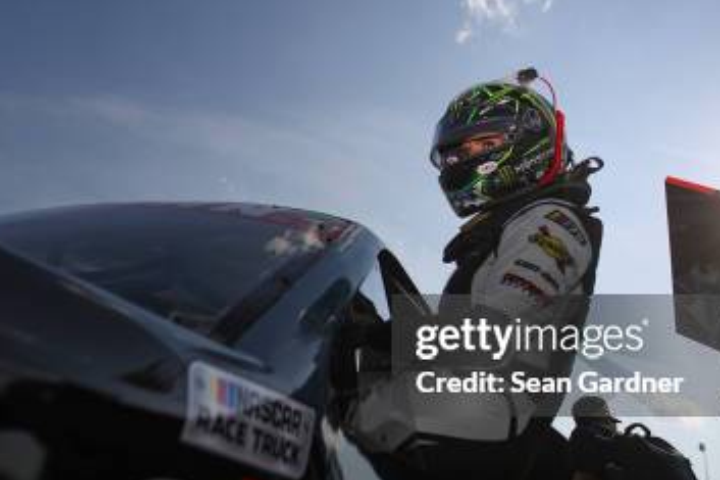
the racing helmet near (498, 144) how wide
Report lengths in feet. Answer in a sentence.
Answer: The breadth of the racing helmet near (498, 144) is about 0.8 ft.
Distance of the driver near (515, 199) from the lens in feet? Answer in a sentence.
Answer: In this image, the depth of the driver near (515, 199) is roughly 4.7 ft.
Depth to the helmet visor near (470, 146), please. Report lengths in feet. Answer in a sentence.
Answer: The estimated depth of the helmet visor near (470, 146) from the camera is 4.8 ft.
